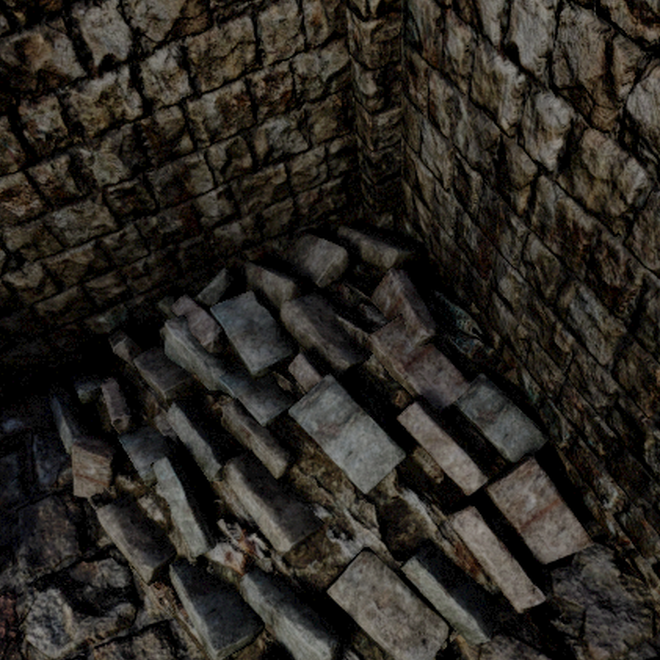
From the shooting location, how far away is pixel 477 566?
3900mm

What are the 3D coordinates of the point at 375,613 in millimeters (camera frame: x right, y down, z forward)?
(346, 2180, 3604)

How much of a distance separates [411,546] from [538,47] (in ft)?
11.2

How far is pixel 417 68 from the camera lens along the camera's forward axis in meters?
4.32

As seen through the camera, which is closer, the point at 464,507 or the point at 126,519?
the point at 464,507

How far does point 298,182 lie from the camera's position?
5.38 m

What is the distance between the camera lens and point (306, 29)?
4428 millimetres

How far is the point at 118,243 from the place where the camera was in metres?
5.07

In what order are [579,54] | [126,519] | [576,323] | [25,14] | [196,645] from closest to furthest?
[579,54] < [576,323] < [25,14] < [196,645] < [126,519]

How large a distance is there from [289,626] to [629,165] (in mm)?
3563

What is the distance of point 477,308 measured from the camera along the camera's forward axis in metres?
4.76

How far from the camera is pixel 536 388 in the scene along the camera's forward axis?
4.27 meters

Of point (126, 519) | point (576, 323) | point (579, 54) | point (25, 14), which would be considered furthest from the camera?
point (126, 519)

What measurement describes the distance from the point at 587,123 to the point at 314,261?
294 cm

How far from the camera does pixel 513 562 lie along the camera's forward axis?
374cm

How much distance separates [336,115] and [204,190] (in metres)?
1.43

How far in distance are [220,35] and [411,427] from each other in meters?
3.41

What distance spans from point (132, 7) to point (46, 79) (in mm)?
828

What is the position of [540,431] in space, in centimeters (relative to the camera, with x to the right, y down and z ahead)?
(177, 89, 426)

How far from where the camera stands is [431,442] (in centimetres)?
395

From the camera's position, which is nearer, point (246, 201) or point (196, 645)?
point (196, 645)

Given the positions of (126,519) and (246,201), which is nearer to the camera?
(126,519)

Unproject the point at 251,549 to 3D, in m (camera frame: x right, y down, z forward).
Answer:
(-0.65, 1.81, 3.89)
